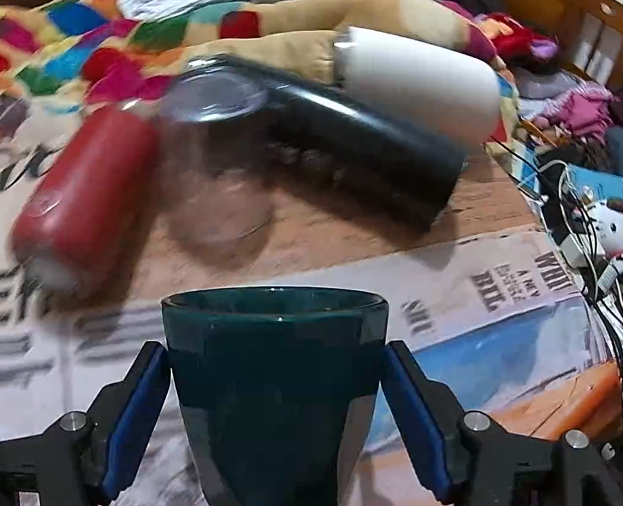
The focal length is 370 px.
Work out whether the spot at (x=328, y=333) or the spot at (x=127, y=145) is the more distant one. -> The spot at (x=127, y=145) is more distant.
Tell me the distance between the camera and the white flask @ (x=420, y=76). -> Close to 245 mm.
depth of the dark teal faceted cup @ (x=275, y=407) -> The camera is 84 mm from the dark teal faceted cup @ (x=275, y=407).
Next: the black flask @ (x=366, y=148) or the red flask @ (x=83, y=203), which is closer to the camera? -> The red flask is nearer.
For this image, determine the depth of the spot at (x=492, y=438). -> Estimated at 67 mm.
